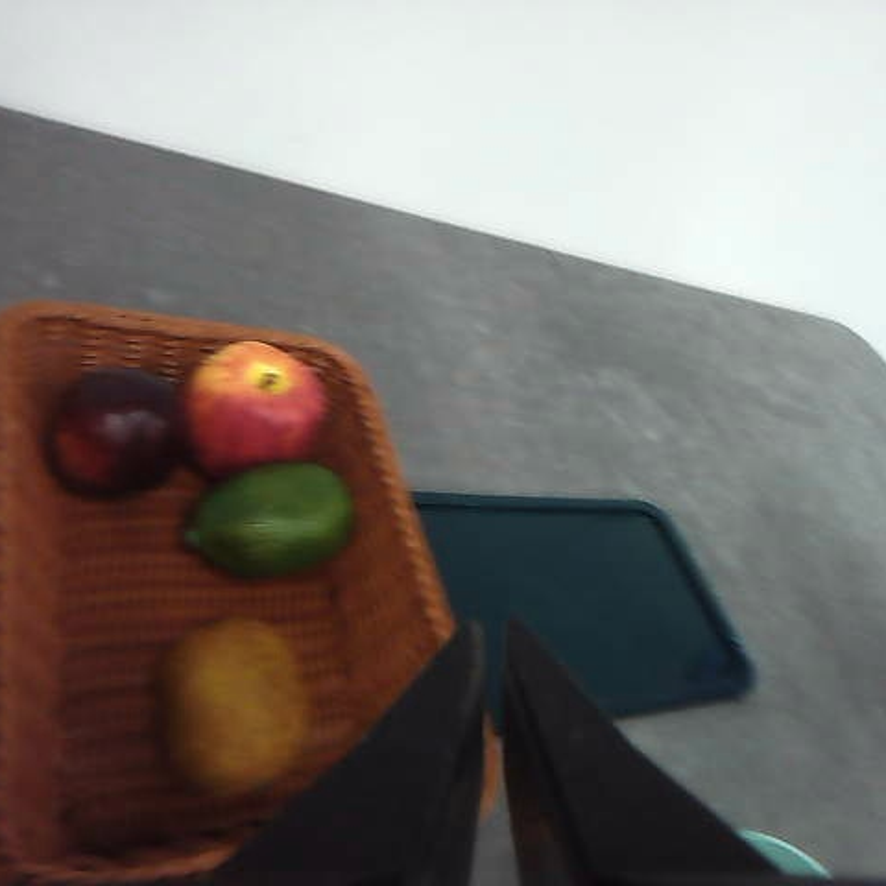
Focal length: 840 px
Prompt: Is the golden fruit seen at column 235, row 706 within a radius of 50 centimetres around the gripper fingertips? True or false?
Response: true

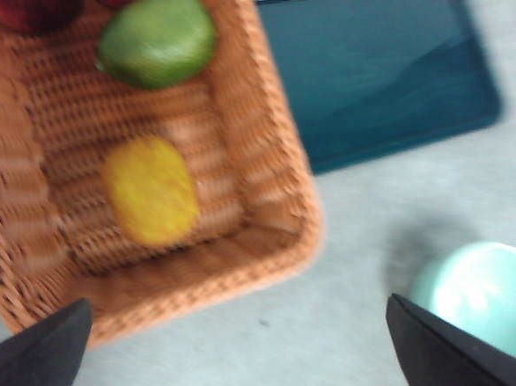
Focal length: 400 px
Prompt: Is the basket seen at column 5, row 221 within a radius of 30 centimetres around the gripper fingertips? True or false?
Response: true

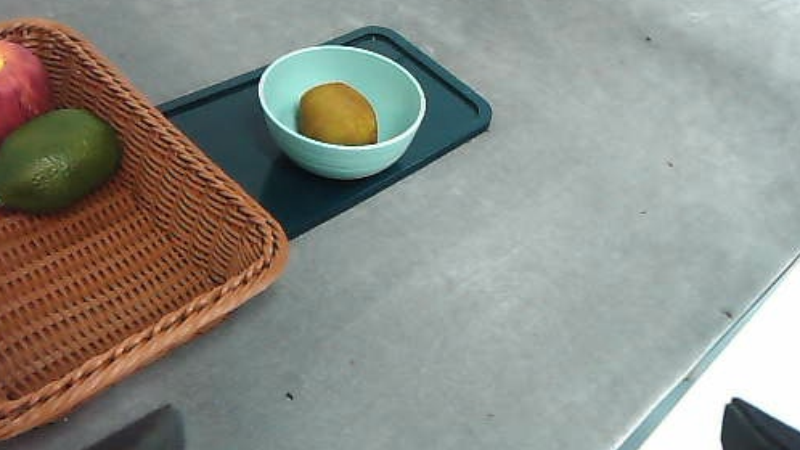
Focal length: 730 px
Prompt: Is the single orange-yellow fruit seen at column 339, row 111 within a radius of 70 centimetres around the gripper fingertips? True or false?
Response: true

